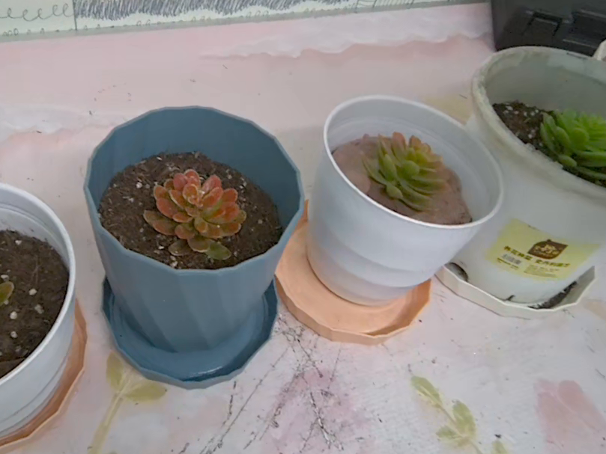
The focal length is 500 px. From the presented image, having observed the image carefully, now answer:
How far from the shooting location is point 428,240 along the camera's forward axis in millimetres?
346

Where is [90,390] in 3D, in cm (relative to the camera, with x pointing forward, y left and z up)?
(33.4, 15.0, -10.8)

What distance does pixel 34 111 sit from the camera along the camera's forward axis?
484 millimetres

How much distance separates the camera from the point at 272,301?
40.1cm

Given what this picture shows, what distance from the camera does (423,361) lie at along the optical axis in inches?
16.50

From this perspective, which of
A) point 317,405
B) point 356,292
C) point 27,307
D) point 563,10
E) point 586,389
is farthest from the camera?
point 563,10

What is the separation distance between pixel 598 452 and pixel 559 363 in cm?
6.4

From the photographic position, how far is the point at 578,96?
0.48 m

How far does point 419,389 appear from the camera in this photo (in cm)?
40.4

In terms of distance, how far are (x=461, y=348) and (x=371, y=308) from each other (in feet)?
0.25

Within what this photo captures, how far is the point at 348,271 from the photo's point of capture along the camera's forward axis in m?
0.39

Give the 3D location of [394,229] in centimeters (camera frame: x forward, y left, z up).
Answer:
(33.9, -5.5, -0.1)

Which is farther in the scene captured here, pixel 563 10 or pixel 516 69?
pixel 563 10

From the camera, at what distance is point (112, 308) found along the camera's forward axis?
0.37 metres

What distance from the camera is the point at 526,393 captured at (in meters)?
0.42

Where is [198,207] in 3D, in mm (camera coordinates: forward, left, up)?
(314, 68, 12)

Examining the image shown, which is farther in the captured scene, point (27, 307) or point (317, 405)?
point (317, 405)

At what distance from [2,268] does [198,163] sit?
15.0 centimetres

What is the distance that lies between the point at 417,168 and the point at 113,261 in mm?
215

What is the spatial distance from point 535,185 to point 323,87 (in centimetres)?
30.4

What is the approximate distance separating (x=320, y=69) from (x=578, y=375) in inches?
15.69

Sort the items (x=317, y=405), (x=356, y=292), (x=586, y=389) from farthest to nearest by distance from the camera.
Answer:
(x=586, y=389), (x=356, y=292), (x=317, y=405)
